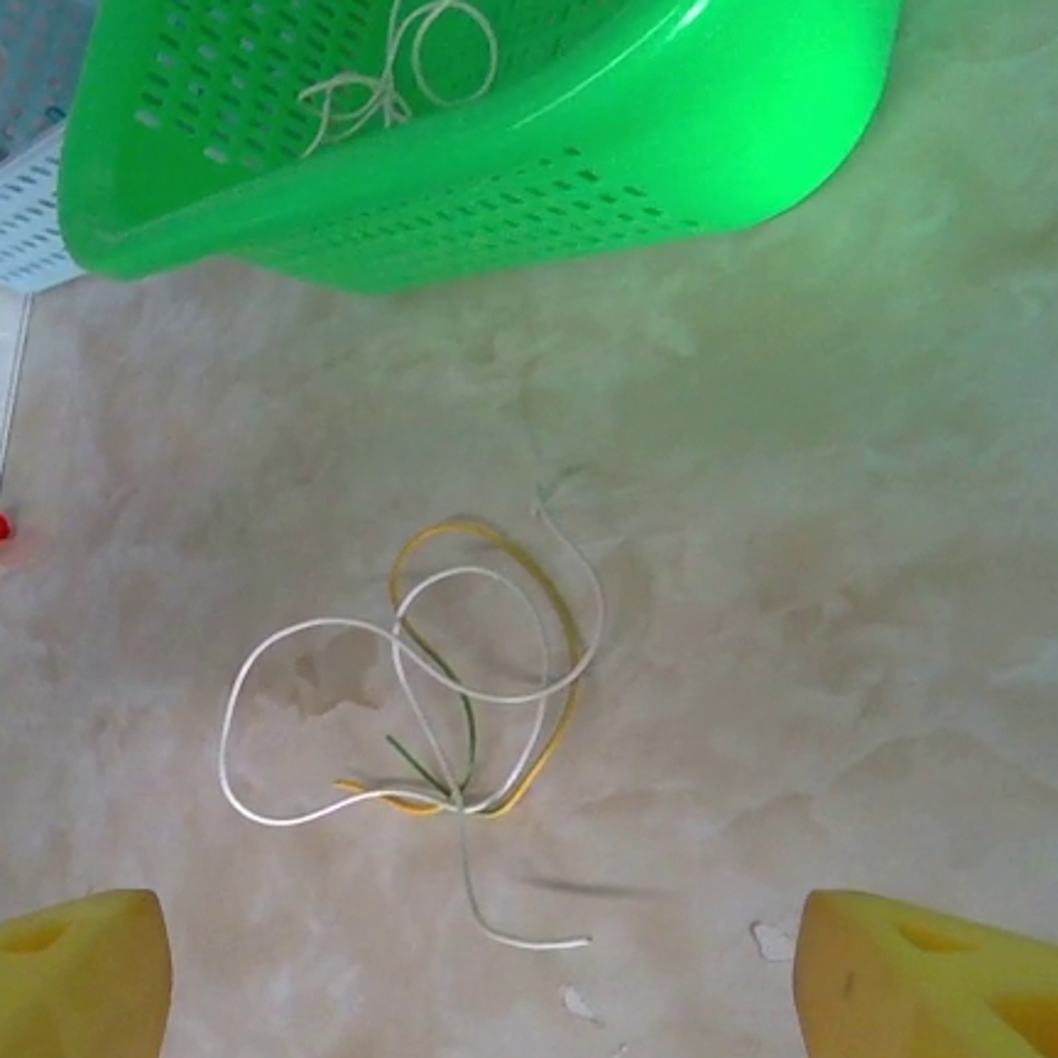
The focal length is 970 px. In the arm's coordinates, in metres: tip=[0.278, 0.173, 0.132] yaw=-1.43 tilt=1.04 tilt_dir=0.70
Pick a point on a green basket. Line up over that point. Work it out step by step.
Green basket: pixel (726, 118)
Spot straight below the gripper: (919, 939)
Offset right in the image: about 0.008 m (measured in the arm's xy plane; from this camera angle, the point appears left of the landing spot)
Offset up in the image: about 0.149 m
Image right, in the arm's axes = (cos(yaw), sin(yaw)) = (cos(-1.43), sin(-1.43)) = (0.140, -0.990)
Image up, in the arm's axes = (-sin(yaw), cos(yaw)) = (0.990, 0.140)
Move = offset right * image right + offset up * image up = 0.008 * (0.140, -0.990) + 0.149 * (0.990, 0.140) = (0.149, 0.013) m
Goal = tip + move = (0.278, 0.173) + (0.149, 0.013) = (0.427, 0.186) m
Length of the move = sqrt(0.149^2 + 0.013^2) = 0.150 m
Lined up before the move (within 0.02 m)? 0.150 >= 0.02, so no
